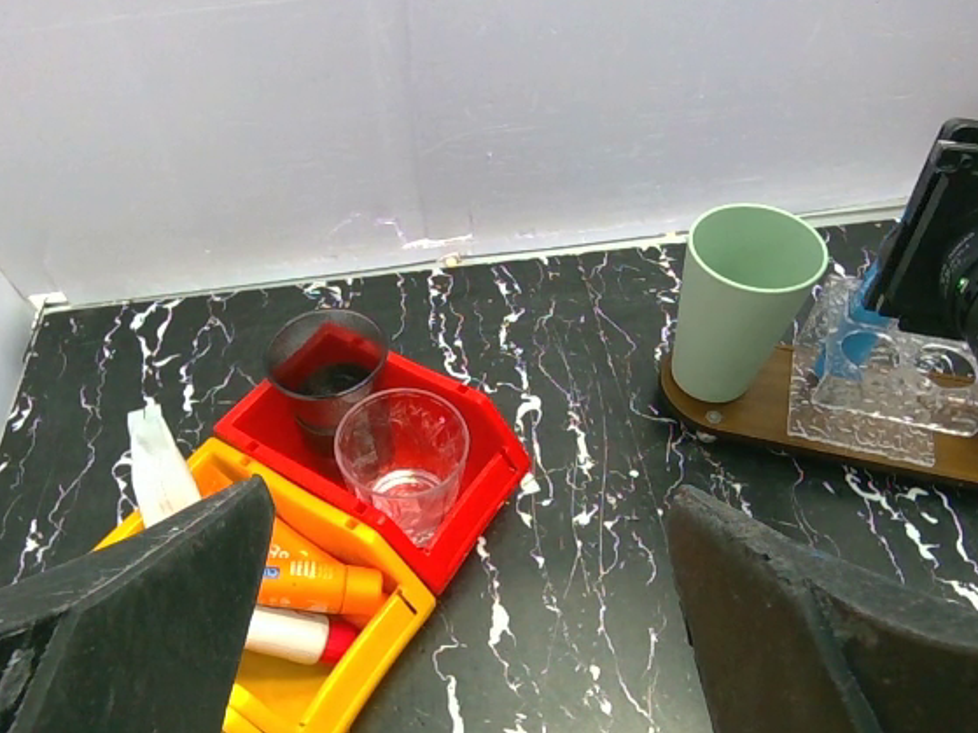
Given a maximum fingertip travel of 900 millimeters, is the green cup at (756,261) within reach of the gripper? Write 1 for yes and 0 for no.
1
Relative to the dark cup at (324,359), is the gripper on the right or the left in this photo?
Right
